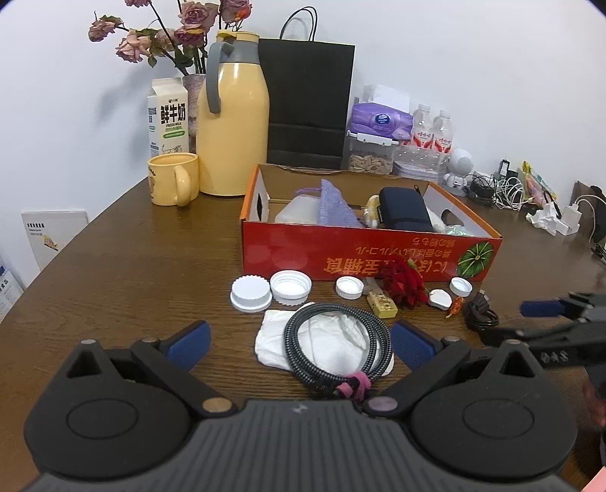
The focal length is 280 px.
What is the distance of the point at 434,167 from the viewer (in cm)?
69.2

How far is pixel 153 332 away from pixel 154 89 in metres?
0.50

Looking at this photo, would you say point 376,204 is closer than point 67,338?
No

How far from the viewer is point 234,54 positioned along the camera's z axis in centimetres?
39.3

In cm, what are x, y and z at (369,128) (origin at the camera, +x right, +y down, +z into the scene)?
(14.9, -27.2, 56.3)

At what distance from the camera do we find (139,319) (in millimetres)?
238

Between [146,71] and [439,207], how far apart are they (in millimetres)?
792

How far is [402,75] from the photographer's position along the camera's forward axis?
607 mm

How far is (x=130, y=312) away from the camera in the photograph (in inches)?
9.57

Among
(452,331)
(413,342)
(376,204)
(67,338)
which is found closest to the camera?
(413,342)

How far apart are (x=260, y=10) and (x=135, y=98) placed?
1.353ft

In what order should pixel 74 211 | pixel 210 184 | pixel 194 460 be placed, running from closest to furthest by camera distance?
pixel 194 460 → pixel 210 184 → pixel 74 211

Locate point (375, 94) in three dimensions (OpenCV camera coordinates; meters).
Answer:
(0.176, -0.378, 0.583)

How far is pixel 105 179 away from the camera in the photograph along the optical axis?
71.6cm

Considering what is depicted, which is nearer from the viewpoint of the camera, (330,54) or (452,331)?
(452,331)

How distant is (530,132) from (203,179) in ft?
3.33

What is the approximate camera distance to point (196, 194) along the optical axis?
1.626ft

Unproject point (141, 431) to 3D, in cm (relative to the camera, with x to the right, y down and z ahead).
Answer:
(-3.4, 3.8, 4.4)

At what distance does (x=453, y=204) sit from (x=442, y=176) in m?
0.36

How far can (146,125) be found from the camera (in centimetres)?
64.7

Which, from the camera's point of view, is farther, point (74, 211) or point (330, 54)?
point (74, 211)

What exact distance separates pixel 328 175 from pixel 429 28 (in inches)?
22.19

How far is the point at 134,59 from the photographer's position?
38.1 cm
